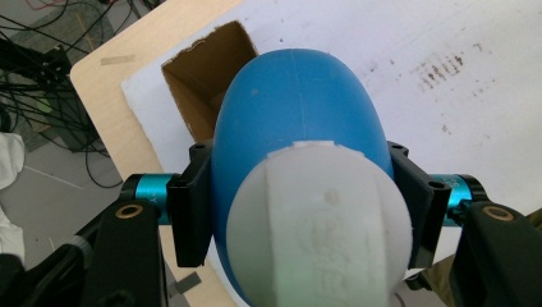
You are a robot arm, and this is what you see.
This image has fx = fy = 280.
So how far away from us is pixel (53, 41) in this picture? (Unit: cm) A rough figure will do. 124 cm.
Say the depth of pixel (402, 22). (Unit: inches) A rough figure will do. 16 in.
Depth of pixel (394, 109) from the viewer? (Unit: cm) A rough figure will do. 41 cm.
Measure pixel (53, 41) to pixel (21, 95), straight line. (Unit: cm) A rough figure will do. 28 cm.
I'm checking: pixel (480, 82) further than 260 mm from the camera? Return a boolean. True
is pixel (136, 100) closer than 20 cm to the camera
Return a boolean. False
